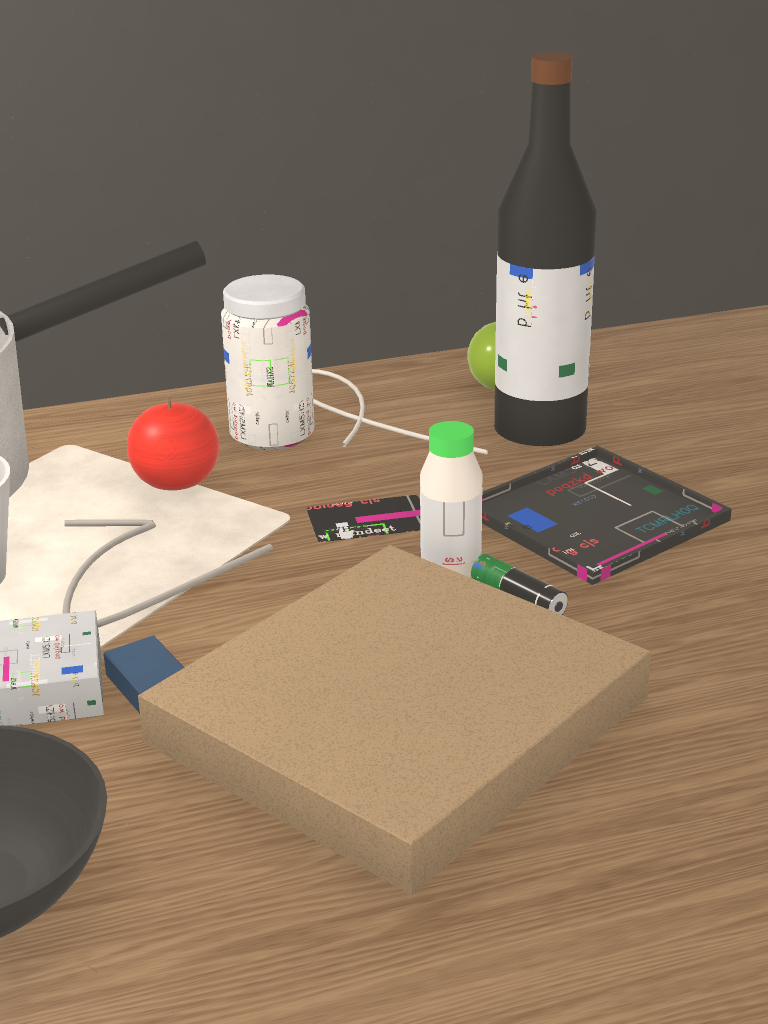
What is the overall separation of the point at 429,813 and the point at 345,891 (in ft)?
0.195

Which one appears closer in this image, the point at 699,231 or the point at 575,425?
the point at 575,425

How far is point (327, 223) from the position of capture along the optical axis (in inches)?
65.62

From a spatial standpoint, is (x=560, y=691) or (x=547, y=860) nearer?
(x=547, y=860)

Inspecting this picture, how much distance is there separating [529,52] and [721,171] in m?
0.285

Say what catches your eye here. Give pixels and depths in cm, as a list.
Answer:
- jar (268,361): 122.2 cm
- bottle (545,274): 119.3 cm

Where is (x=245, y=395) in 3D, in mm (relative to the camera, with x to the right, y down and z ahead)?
(-110, -92, 1240)

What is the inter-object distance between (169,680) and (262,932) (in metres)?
0.187

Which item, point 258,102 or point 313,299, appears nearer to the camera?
point 258,102

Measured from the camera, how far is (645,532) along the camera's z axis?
112.9cm

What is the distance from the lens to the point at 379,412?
4.347ft

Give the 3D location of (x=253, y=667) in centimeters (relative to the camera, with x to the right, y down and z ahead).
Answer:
(-7.8, 9.2, 92.9)

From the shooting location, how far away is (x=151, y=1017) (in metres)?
0.736

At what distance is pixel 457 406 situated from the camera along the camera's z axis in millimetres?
1333

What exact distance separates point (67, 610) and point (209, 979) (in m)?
0.352

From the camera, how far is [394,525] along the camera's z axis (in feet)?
3.771

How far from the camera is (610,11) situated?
1.656 meters

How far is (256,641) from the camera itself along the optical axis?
0.954 meters
